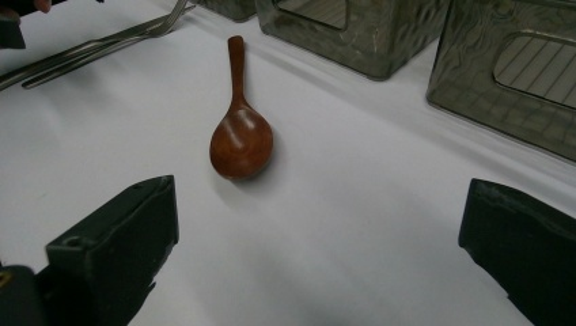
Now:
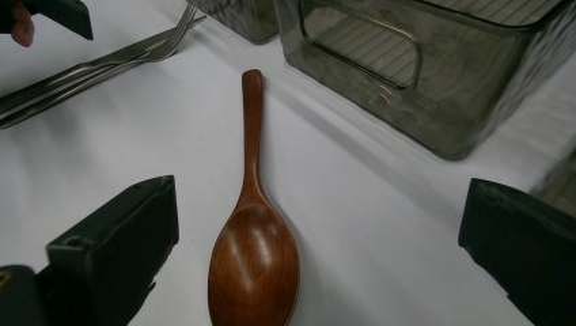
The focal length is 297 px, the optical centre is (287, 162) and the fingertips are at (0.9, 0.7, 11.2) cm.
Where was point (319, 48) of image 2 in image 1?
[285, 12]
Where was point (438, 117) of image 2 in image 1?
[365, 47]
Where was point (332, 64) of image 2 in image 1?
[294, 25]
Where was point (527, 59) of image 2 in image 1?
out of view
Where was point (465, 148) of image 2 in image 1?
[386, 69]
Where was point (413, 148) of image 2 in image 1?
[354, 76]
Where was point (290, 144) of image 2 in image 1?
[266, 80]
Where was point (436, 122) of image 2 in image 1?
[365, 52]
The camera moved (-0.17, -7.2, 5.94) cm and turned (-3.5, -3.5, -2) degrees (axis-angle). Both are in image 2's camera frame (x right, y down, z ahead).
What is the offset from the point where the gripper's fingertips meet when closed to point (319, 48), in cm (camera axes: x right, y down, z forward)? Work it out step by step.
In image 1: (285, 12)
Lens distortion: small
With the camera's turn undone = (285, 12) rotated by (3.5, 3.5, 2) degrees = (309, -12)
Shift in y = -12 - 48 = -60 px
Pixels from centre = -12 - 162 = -174 px
Depth = (focal length · move down - pixels from centre · move ahead) / shift = (297 · (-7.2) - (-174) · 5.94) / (-60) = (-2138.4 - (-1033.56)) / (-60) = -1104.84 / (-60) = 18.4 cm
Right of the camera = (x - centre x) · depth / focal length = (319 - 287) · 18.4 / 297 = 2.0 cm
Down from the camera = (y - centre y) · depth / focal length = (48 - 162) · 18.4 / 297 = -7.1 cm
From the fingertips = (right, down, depth) - fingertips = (2.0, -7.1, 18.4) - (0.9, 0.7, 11.2) = (1.1, -7.8, 7.2) cm
Between the fingers? no
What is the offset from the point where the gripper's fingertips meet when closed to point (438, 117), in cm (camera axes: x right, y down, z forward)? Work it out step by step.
In image 1: (365, 47)
Lens distortion: small
With the camera's turn undone = (365, 47) rotated by (3.5, 3.5, 2) degrees = (392, 26)
Shift in y = 26 - 117 = -91 px
Pixels from centre = 26 - 162 = -136 px
Depth = (focal length · move down - pixels from centre · move ahead) / shift = (297 · (-7.2) - (-136) · 5.94) / (-91) = (-2138.4 - (-807.84)) / (-91) = -1330.56 / (-91) = 14.6 cm
Right of the camera = (x - centre x) · depth / focal length = (438 - 287) · 14.6 / 297 = 7.4 cm
Down from the camera = (y - centre y) · depth / focal length = (117 - 162) · 14.6 / 297 = -2.2 cm
From the fingertips = (right, down, depth) - fingertips = (7.4, -2.2, 14.6) - (0.9, 0.7, 11.2) = (6.5, -2.9, 3.4) cm
Between the fingers? no
